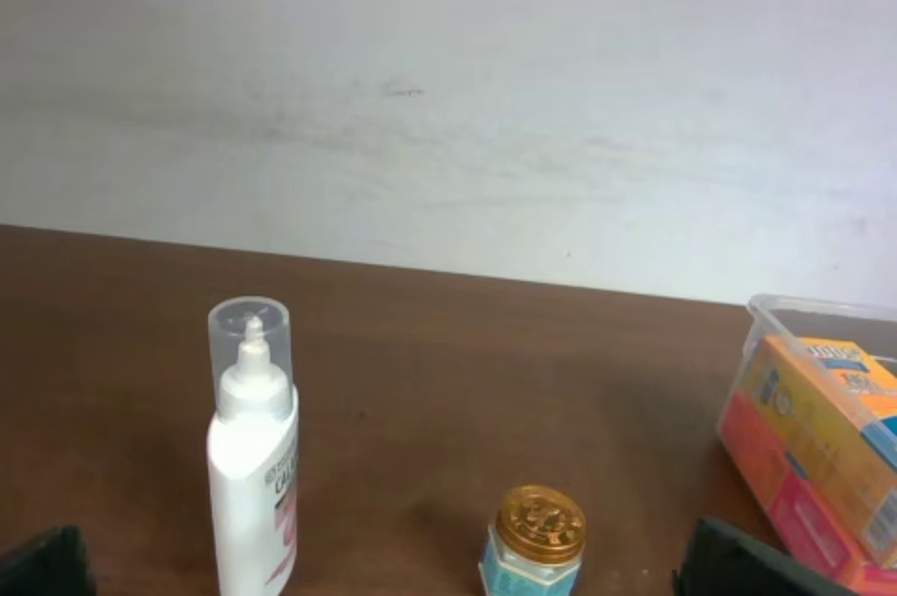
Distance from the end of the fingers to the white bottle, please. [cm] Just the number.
14.0
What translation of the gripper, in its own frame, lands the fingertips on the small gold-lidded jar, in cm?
right by 6.0; down by 13.2; forward by 12.3
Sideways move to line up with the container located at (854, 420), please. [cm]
right by 22.7
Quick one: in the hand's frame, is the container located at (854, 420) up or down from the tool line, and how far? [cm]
down by 9.4
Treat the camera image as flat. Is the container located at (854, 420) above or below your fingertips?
above
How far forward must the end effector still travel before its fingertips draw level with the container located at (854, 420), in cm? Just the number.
17.8
